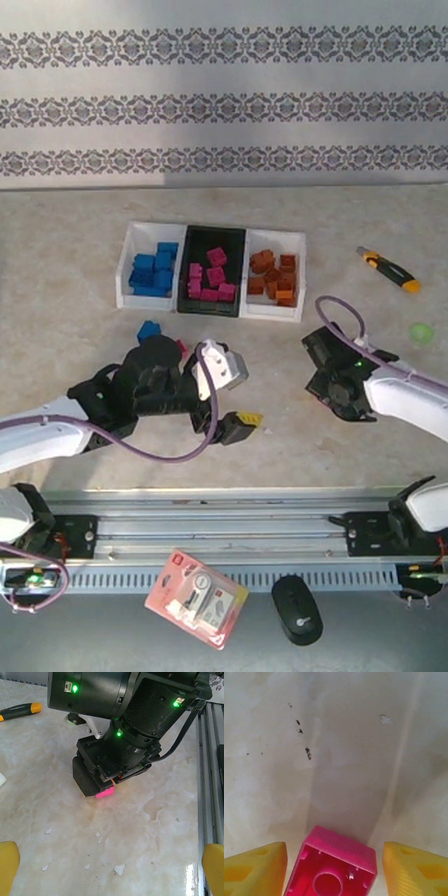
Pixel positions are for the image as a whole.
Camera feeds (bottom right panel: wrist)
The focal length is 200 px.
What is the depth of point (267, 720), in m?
0.101
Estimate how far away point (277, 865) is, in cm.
8.0
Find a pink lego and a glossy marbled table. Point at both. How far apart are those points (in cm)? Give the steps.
Pink lego: pixel (335, 871), depth ≈ 8.0 cm
Glossy marbled table: pixel (323, 728), depth ≈ 9.7 cm
Offset across the image ≈ 6.2 cm
Depth offset = 9.7 − 8.0 = 1.7 cm
Straight-line distance = √(offset across the image² + depth offset²) = √(6.2² + 1.7²) = 6.4 cm
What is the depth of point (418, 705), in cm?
8.9
